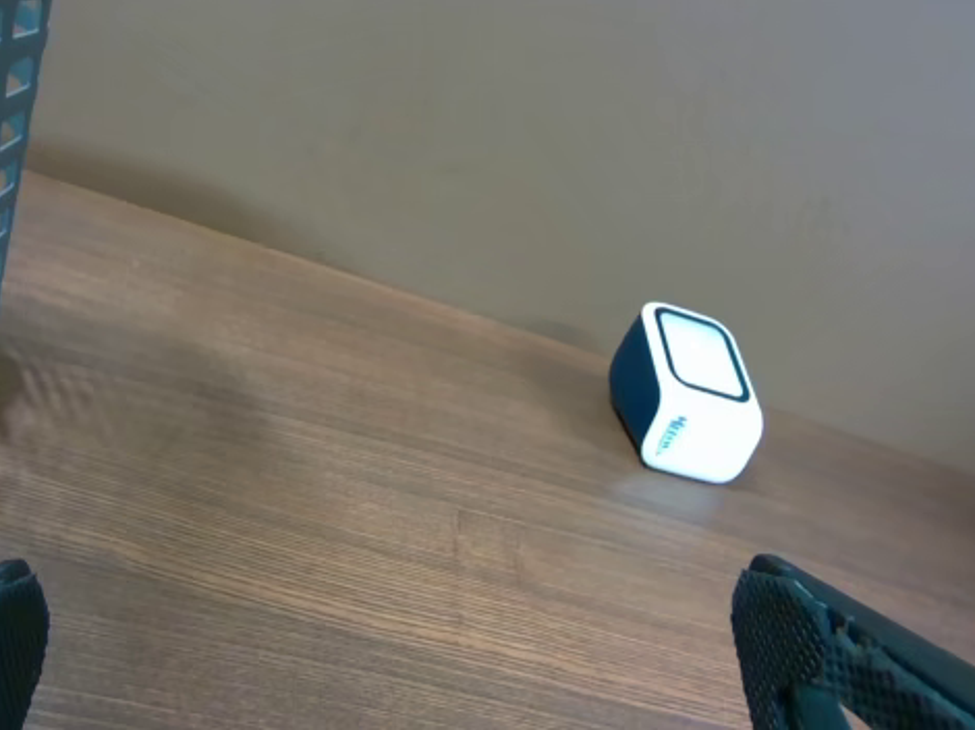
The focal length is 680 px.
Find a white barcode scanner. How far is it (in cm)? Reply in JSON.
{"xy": [679, 386], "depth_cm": 48.5}
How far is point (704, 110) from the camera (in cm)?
53.8
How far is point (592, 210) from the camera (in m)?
0.58
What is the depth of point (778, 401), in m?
0.67
